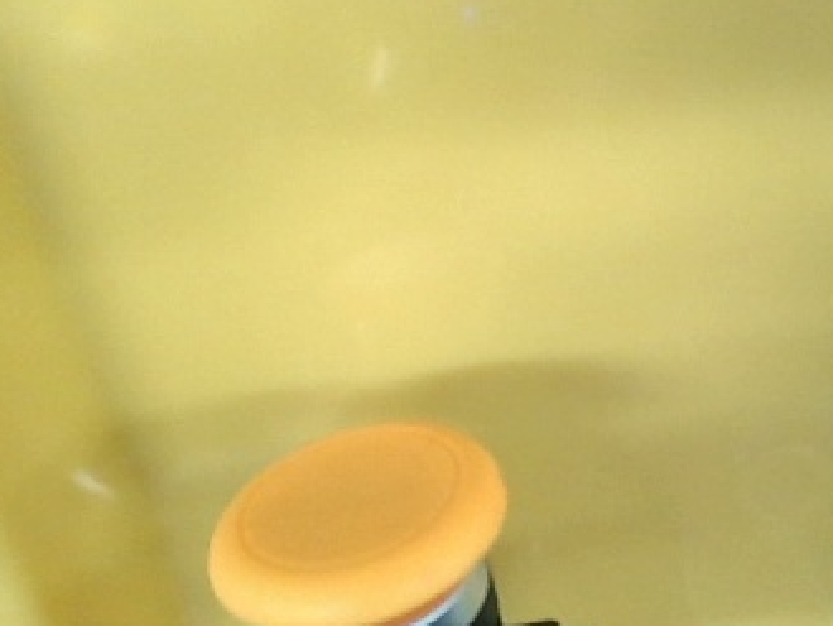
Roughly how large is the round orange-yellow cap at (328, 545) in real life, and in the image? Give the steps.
Real span ≈ 3.9 cm
Opposite edges: (218, 593), (499, 473)
Apparent span = √((499 - 218)² + (593 - 473)²) = 306 px
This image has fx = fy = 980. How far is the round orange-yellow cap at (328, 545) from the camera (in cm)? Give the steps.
Distance from the camera = focal length × real span / apparent span = 980 × 3.9 / 306 = 12.5 cm
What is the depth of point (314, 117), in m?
0.147
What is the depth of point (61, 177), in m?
0.150
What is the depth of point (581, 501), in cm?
17.8
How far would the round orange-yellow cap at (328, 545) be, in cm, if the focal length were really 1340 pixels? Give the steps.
Distance from the camera = focal length × real span / apparent span = 1340 × 3.9 / 306 = 17.1 cm
